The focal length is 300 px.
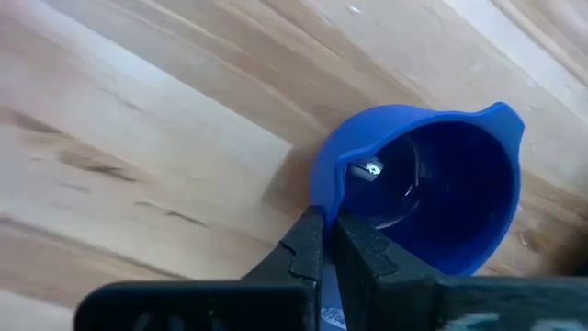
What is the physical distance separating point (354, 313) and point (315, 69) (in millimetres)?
98

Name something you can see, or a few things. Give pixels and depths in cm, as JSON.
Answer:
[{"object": "purple-blue cup", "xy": [432, 188], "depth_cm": 14.5}]

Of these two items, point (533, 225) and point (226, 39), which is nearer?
point (226, 39)

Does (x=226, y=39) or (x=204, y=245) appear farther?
(x=204, y=245)

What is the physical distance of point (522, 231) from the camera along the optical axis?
6.97 inches

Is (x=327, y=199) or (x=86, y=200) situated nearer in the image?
(x=327, y=199)

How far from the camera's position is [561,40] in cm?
14.3

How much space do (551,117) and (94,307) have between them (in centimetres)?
20.2

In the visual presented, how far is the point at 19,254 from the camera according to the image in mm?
140

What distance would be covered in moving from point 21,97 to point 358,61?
0.463 ft

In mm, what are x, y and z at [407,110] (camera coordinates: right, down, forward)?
(40, -20, 109)

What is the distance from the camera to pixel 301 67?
0.428 ft

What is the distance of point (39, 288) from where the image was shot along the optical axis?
0.147 metres

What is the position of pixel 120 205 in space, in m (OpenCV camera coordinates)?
(-0.084, 0.019, 0.139)

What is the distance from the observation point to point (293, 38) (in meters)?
0.126

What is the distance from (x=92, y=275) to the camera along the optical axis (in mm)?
149

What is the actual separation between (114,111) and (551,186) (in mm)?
230

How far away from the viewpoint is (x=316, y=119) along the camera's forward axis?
139 mm
